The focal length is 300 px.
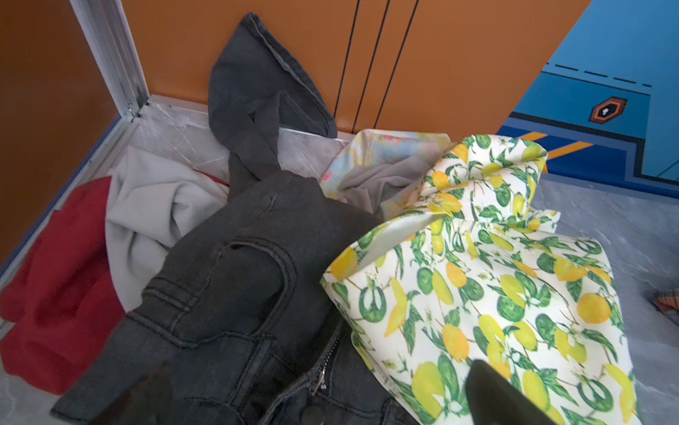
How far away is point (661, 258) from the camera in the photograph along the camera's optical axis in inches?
19.01

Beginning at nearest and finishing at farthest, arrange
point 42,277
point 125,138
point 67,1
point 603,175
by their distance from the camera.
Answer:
point 42,277 < point 67,1 < point 125,138 < point 603,175

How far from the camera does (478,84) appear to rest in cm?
46.1

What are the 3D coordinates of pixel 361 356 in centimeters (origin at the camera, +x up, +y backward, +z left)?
(-10.0, -22.4, -1.5)

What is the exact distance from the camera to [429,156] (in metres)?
0.361

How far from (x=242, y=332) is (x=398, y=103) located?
40.8 centimetres

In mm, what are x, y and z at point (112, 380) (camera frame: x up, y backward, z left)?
(-84, -154, 121)

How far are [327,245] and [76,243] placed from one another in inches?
7.92

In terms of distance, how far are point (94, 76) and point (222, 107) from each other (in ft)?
0.609

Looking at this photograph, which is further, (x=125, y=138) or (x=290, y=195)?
(x=125, y=138)

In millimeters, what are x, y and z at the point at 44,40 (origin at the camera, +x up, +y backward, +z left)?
(190, -330, 350)

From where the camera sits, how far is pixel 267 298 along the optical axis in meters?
0.205

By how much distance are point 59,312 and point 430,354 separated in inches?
9.96

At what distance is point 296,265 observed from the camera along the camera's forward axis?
201 mm

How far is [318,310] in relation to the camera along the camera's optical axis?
0.745ft

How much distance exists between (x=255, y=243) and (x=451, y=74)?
1.308 ft

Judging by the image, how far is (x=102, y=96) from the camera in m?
0.432

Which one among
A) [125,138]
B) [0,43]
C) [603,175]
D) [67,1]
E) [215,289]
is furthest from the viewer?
[603,175]

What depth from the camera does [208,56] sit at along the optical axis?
44.4cm

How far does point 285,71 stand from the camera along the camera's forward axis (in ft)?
1.443

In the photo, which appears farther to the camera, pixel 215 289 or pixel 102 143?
pixel 102 143

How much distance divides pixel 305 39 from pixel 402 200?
273 millimetres

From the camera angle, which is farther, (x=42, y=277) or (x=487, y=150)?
(x=487, y=150)
